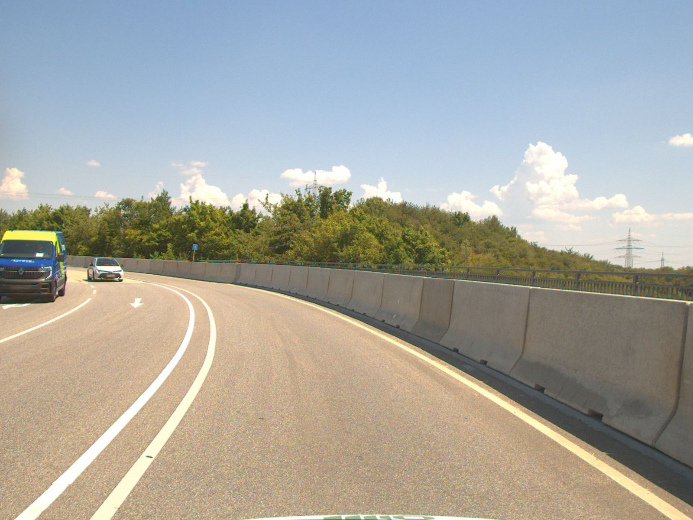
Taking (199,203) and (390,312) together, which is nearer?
(390,312)

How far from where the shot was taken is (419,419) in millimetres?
6713

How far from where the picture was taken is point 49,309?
21087mm

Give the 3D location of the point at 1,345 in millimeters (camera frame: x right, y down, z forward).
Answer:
(-6239, 1465, 12609)

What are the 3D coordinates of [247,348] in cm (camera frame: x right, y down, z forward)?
(-173, 146, 1217)

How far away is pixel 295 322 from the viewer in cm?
1721

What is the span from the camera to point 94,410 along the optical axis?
278 inches

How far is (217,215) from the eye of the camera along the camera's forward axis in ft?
249

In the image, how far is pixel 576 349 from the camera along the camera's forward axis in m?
7.64

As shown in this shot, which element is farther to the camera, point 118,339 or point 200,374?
point 118,339

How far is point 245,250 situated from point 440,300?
53.6 metres

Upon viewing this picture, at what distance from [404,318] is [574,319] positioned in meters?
7.99

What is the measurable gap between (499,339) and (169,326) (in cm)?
873

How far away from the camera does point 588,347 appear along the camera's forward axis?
7254 mm

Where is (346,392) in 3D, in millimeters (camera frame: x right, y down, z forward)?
(-4, 1452, 8042)

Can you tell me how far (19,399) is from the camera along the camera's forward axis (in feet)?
25.5

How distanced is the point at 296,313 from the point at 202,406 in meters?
12.7

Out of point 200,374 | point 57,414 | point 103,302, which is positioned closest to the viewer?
point 57,414

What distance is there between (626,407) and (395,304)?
10619 mm

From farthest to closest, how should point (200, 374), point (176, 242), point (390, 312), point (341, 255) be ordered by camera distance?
point (176, 242), point (341, 255), point (390, 312), point (200, 374)

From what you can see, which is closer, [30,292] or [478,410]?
[478,410]

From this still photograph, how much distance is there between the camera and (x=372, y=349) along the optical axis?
1194 centimetres

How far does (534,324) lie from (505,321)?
3.72 ft
